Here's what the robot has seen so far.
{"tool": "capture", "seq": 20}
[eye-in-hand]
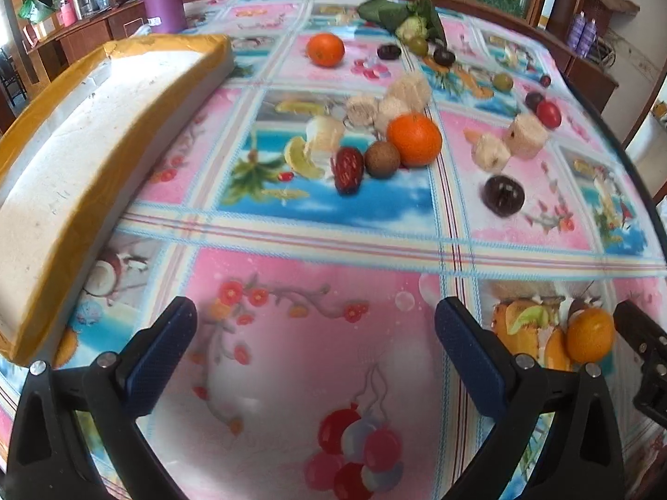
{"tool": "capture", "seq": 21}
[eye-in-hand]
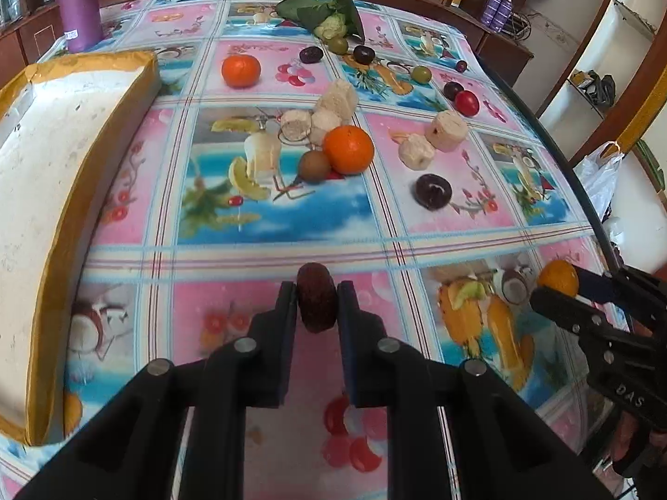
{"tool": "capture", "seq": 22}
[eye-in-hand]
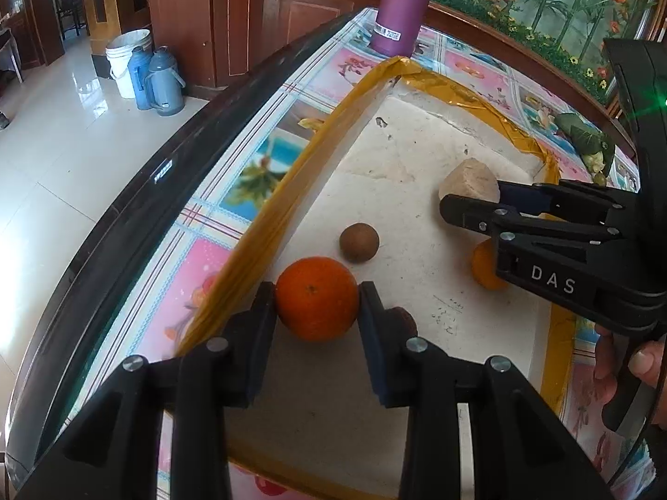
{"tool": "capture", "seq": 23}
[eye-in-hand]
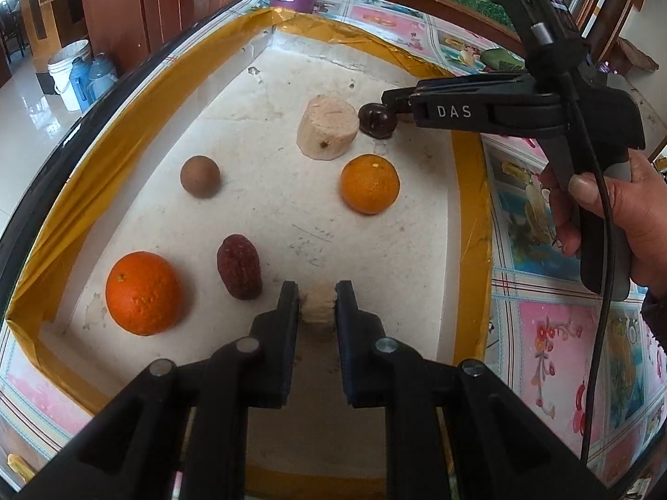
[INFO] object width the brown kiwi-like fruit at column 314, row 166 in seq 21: 2 cm
